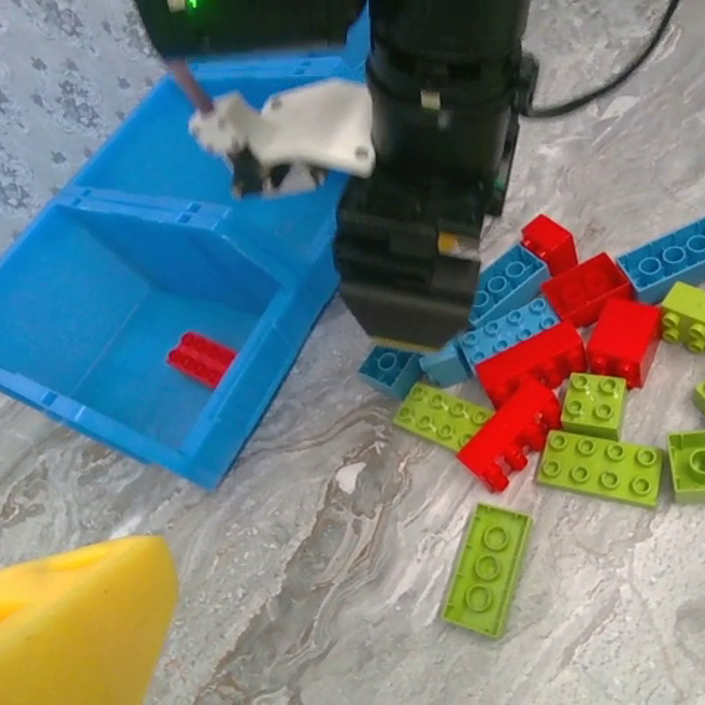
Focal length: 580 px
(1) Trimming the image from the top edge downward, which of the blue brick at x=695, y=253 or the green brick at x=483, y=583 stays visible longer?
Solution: The green brick
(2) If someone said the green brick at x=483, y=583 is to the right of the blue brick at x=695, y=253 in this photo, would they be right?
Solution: No
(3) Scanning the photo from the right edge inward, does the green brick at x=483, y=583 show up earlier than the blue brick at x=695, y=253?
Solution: No
